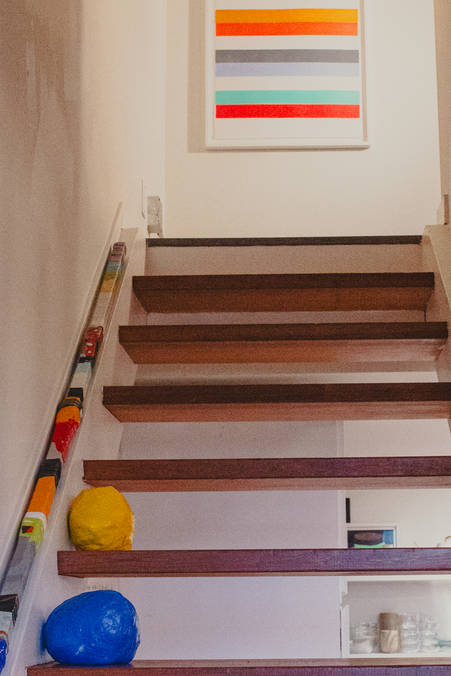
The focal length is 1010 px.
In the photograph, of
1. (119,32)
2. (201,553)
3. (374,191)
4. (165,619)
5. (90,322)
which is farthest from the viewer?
(374,191)

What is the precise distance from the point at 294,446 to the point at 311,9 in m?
2.19

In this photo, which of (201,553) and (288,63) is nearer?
(201,553)

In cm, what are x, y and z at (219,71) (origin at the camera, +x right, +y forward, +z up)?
(-3, 486, 127)

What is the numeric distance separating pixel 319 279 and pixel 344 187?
1784mm

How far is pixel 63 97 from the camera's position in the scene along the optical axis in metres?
2.34

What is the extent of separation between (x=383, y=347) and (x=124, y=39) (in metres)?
1.37

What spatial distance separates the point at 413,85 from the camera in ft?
15.7

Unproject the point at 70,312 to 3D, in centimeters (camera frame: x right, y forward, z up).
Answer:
(-36, 237, 6)

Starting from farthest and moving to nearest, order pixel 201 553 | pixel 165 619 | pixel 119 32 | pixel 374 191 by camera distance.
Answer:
pixel 374 191
pixel 165 619
pixel 119 32
pixel 201 553

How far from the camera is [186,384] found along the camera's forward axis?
9.57 feet

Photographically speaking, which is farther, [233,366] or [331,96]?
[331,96]

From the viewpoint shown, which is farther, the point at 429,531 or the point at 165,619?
the point at 429,531

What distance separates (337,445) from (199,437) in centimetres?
55

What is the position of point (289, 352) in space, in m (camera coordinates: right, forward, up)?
(0.18, 2.89, -0.04)

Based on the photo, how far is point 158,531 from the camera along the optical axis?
4.00 m

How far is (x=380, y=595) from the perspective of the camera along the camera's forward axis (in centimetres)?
508

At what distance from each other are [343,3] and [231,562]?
364 cm

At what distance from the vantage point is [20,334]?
6.23 ft

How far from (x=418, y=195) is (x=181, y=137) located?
3.76 ft

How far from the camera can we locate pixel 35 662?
1.77 meters

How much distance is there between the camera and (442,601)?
199 inches

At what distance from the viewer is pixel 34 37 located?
6.72 ft
